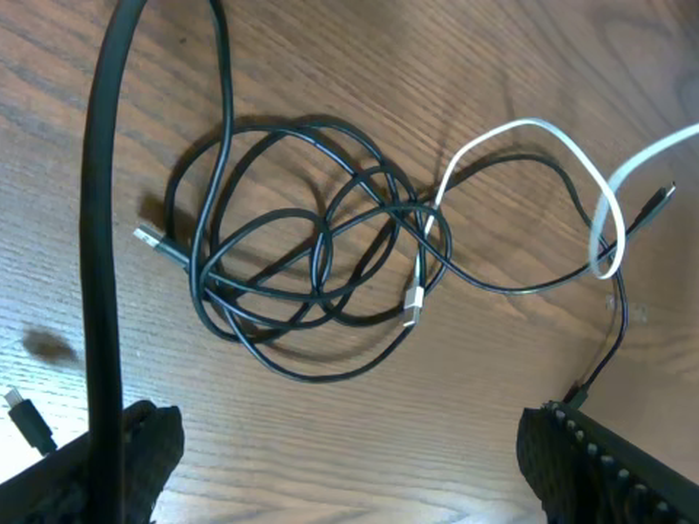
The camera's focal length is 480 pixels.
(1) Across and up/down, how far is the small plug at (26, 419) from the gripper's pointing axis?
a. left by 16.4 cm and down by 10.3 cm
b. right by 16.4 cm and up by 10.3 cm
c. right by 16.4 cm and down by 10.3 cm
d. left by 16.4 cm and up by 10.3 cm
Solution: a
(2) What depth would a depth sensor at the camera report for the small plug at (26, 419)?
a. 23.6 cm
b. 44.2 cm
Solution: a
